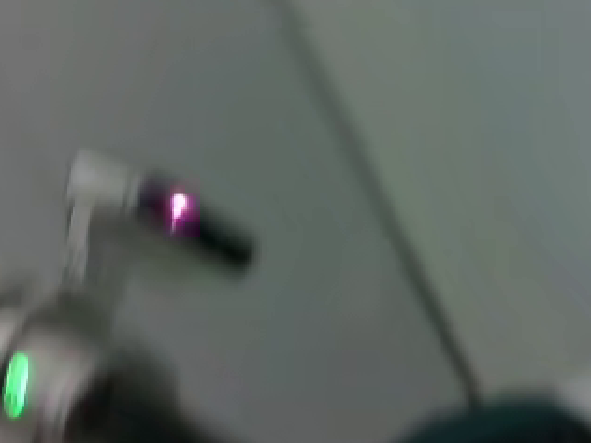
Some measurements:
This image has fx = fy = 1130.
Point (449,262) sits 139 centimetres from the camera.
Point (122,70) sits 150 centimetres from the camera.
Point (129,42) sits 149 centimetres from the camera.
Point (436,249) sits 142 centimetres from the camera.
